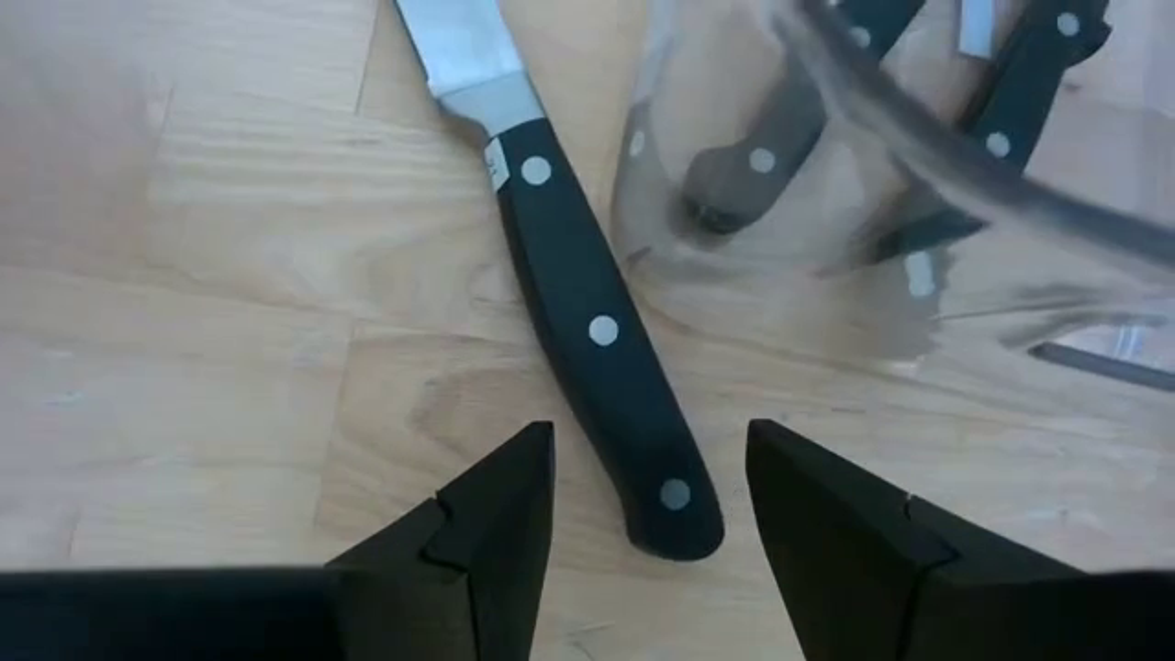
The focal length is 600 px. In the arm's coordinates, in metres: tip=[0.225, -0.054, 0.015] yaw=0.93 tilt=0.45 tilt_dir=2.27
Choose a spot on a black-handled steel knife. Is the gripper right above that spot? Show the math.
Black-handled steel knife: at (597, 331)
Going straight down, the gripper lands at: (632, 434)
Error right in the picture ≈ -0.007 m
Error up in the picture ≈ 0.021 m
Picture right, in the arm's axes = (cos(yaw), sin(yaw)) = (cos(0.93), sin(0.93)) = (0.598, 0.802)
Picture up, in the arm's axes = (-sin(yaw), cos(yaw)) = (-0.802, 0.598)
Move = error right · picture right + error up · picture up = -0.007 · (0.598, 0.802) + 0.021 · (-0.802, 0.598) = (-0.021, 0.007) m
New position = tip + move = (0.225, -0.054) + (-0.021, 0.007) = (0.204, -0.047) m
Length of the move = √((-0.021)² + 0.007²) = 0.022 m
Lined up (within 0.02 m)? 0.022 ≥ 0.02, so no
